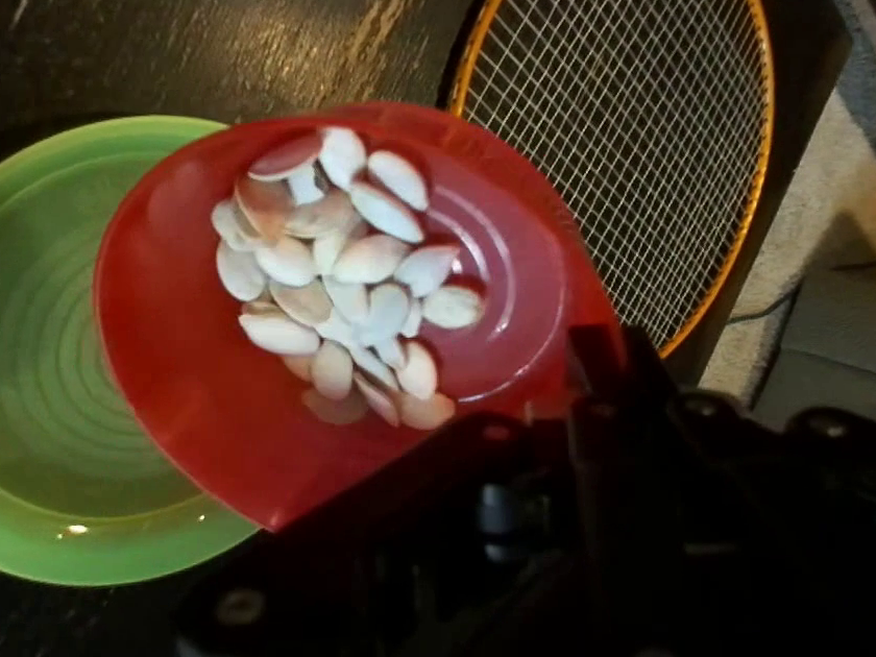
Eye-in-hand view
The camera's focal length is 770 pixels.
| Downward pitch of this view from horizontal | 49° |
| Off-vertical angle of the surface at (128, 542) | 53° |
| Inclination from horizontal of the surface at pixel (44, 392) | 1° |
